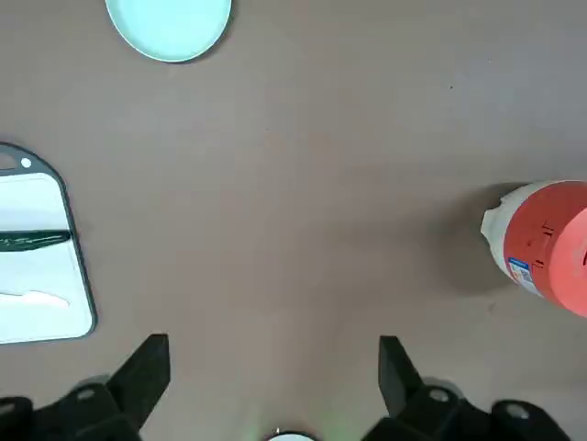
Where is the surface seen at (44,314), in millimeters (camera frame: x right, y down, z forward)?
(-465, 165, 654)

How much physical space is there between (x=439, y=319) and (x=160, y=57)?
0.654 meters

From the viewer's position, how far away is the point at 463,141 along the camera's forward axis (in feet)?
1.919

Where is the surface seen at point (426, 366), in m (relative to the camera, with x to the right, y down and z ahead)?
(0.252, 0.270, 0.682)

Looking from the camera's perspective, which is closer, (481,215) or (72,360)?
(481,215)

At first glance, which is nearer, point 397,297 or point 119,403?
point 119,403

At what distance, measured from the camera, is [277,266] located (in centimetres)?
63.6

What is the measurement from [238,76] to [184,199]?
0.221 m

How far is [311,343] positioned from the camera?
0.671 m

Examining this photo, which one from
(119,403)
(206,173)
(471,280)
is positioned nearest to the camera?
(119,403)

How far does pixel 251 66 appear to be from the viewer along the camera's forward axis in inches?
22.01

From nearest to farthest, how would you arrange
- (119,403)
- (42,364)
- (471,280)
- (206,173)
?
(119,403)
(206,173)
(471,280)
(42,364)

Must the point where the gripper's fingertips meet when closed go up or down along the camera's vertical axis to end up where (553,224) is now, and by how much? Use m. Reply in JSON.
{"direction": "up", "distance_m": 0.052}

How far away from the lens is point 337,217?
2.018 feet

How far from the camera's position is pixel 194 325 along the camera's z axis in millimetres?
663

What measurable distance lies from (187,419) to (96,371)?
0.201 metres

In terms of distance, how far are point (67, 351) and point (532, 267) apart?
2.642ft

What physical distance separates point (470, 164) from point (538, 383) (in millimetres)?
460

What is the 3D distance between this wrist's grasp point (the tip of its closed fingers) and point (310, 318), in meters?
0.519

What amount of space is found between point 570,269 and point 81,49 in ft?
2.521

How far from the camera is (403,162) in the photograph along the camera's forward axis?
593mm

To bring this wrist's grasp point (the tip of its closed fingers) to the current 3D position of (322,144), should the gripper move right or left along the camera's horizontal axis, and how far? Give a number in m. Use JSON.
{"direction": "right", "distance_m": 0.053}

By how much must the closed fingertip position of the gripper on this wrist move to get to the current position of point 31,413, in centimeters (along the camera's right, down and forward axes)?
(-6.4, 0.1, -5.9)

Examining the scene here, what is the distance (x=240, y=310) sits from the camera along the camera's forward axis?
655 millimetres

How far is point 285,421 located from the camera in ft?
2.334

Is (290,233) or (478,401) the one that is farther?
(478,401)

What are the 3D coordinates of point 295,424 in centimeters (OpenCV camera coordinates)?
(0.1, 39.9, 71.2)
